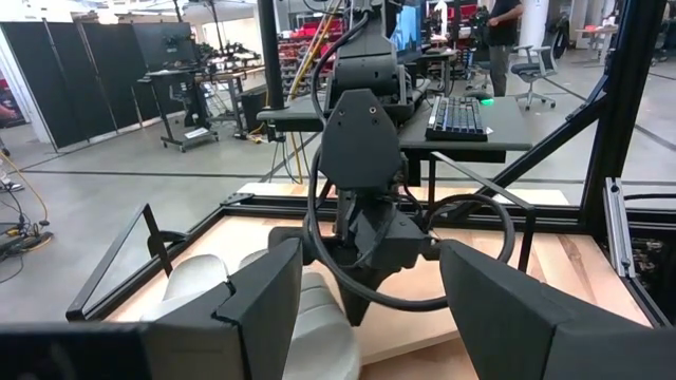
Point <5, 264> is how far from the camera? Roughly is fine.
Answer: About 7 ft.
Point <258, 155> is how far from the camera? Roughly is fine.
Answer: About 12 ft.
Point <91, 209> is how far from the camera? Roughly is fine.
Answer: About 9 ft.
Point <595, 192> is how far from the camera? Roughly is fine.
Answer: About 2 ft.
